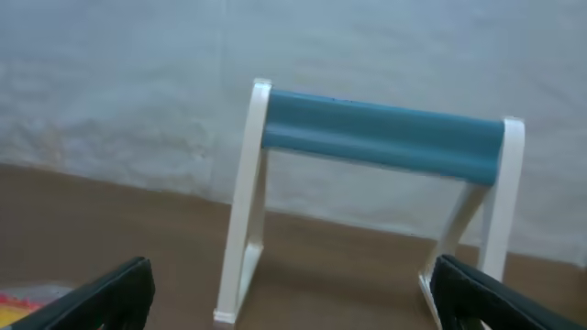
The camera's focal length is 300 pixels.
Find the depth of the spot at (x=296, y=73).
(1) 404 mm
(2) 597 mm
2

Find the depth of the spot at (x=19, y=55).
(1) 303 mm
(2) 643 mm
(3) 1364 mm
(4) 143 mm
2

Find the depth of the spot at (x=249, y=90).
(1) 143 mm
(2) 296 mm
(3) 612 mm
3

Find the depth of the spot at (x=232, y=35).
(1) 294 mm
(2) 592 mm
2

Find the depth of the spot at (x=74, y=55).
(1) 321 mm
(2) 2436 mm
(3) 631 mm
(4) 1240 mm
3

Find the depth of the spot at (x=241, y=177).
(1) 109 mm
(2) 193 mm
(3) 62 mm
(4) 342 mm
4

